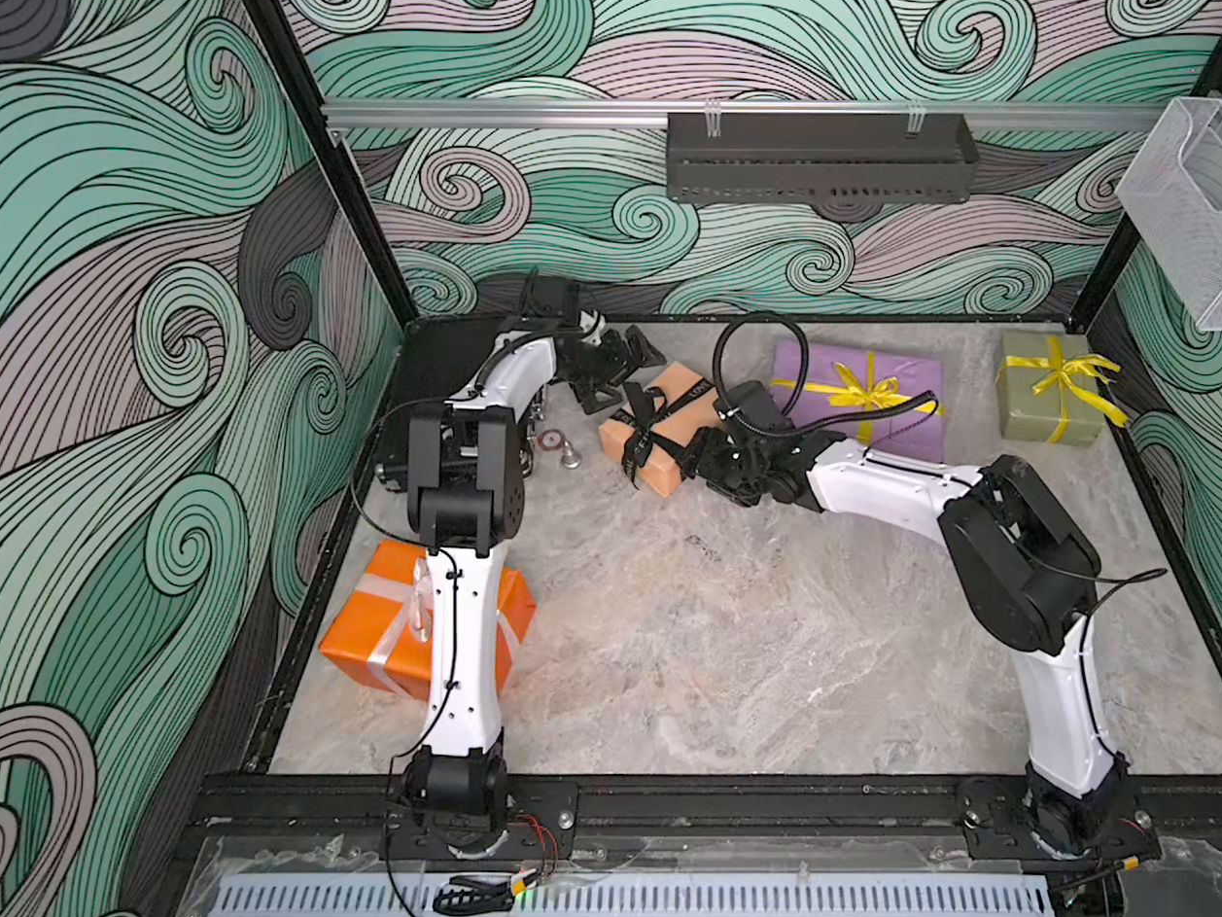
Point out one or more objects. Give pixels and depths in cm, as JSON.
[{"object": "olive green gift box", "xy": [1049, 385], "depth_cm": 105.4}, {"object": "white slotted cable duct", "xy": [325, 897], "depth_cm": 71.0}, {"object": "yellow ribbon on green box", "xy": [1068, 375], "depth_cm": 106.2}, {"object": "black base rail", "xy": [234, 818], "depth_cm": 75.9}]
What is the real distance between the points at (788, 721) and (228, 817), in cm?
61.6
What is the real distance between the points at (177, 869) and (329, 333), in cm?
64.8
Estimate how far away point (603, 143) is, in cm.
103.2
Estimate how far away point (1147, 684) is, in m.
0.843
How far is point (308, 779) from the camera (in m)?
0.791
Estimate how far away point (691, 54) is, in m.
0.918
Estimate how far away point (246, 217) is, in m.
0.854
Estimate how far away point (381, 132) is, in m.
1.015
